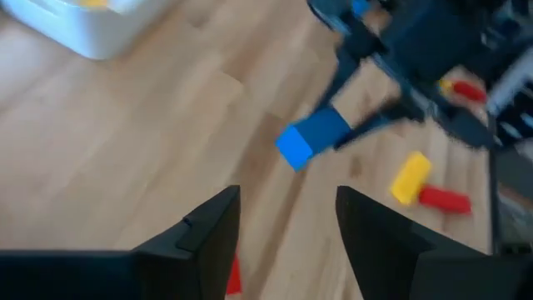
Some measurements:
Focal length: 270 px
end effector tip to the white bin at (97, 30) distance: 29.2 cm
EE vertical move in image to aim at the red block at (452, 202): Down
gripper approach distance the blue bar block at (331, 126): 14.5 cm
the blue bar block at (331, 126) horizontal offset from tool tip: Right by 4.8 cm
